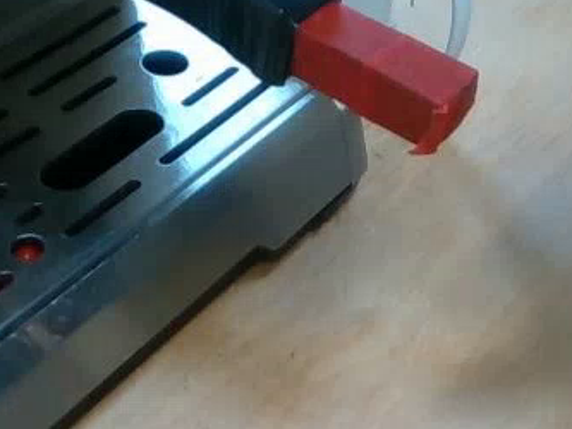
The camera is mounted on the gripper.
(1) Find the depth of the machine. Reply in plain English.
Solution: 13.8in from the camera.
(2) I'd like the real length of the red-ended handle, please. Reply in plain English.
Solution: I'd guess 1.9in.
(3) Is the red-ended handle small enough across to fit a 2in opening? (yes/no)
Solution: yes
